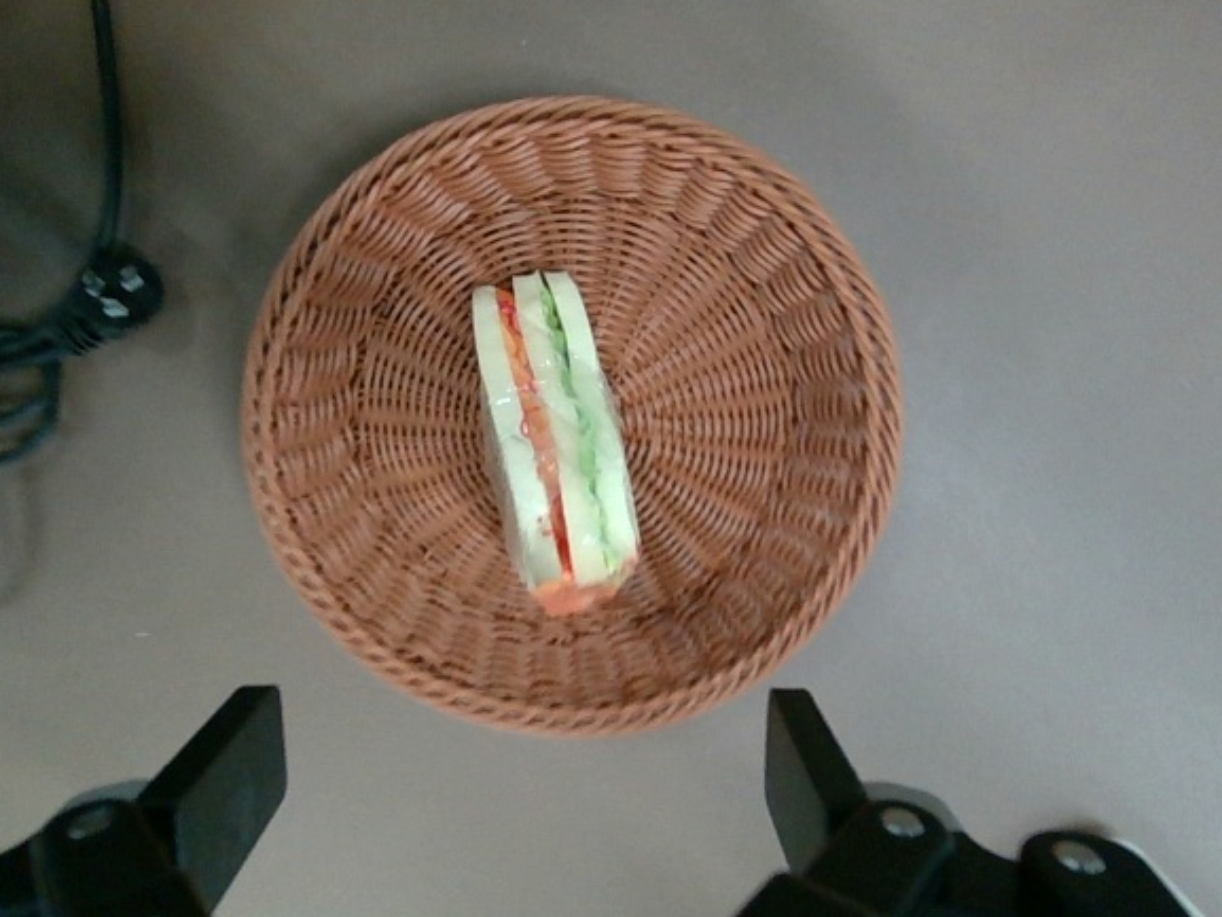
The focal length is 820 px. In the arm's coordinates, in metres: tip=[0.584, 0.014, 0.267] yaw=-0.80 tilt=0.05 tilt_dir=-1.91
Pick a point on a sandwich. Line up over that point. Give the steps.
Sandwich: at (555, 447)
Spot straight below the gripper: (548, 490)
Offset right in the image ≈ 0.003 m
Offset up in the image ≈ 0.013 m
Image right, in the arm's axes = (cos(yaw), sin(yaw)) = (cos(-0.80), sin(-0.80)) = (0.697, -0.717)
Image up, in the arm's axes = (-sin(yaw), cos(yaw)) = (0.717, 0.697)
Move = offset right × image right + offset up × image up = 0.003 × (0.697, -0.717) + 0.013 × (0.717, 0.697) = (0.011, 0.007) m
Goal = tip + move = (0.584, 0.014) + (0.011, 0.007) = (0.595, 0.021) m
Length of the move = √(0.011² + 0.007²) = 0.013 m
Lined up before the move (within 0.02 m)? 0.013 < 0.02, so yes
